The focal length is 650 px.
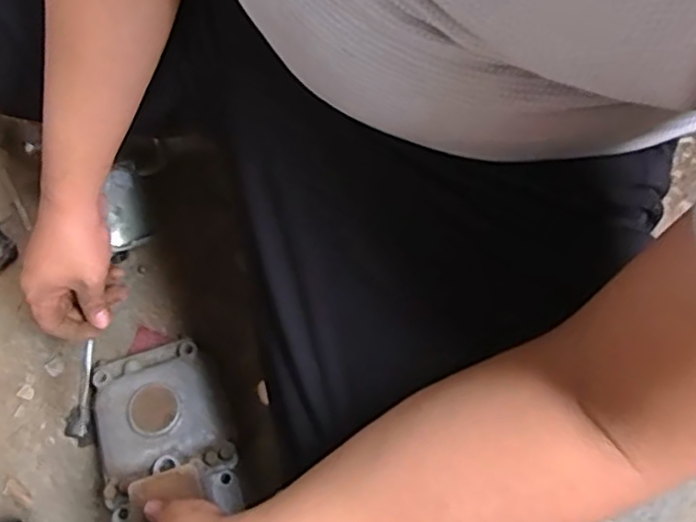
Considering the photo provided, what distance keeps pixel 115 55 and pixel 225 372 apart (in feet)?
1.181

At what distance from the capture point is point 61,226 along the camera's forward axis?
1.617ft

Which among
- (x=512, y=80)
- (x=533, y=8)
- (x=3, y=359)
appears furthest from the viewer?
(x=3, y=359)

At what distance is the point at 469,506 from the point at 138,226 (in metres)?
0.413

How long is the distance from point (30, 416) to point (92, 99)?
1.197 feet

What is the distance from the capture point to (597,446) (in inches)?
13.28

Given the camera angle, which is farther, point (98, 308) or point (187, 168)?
point (187, 168)

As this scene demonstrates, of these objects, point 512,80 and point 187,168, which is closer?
point 512,80

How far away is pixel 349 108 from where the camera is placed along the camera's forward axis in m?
0.373

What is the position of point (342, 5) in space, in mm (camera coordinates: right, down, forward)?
(-5, -128, 318)

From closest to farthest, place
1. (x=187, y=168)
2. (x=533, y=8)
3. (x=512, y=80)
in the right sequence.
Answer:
(x=533, y=8) < (x=512, y=80) < (x=187, y=168)

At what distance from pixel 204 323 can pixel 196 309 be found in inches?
0.68

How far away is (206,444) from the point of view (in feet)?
1.995

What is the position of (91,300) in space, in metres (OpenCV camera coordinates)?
(-0.226, 0.035, 0.544)

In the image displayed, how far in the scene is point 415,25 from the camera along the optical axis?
309mm

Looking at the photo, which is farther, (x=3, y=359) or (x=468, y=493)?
(x=3, y=359)

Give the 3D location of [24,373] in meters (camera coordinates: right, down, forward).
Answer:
(-0.344, 0.119, 0.653)

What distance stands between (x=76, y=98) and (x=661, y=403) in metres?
0.408

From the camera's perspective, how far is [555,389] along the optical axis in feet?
1.144

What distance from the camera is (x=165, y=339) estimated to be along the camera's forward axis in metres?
0.679

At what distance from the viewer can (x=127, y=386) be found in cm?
63.0

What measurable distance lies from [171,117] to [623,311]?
34.4 centimetres

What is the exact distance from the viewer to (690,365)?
0.290 metres
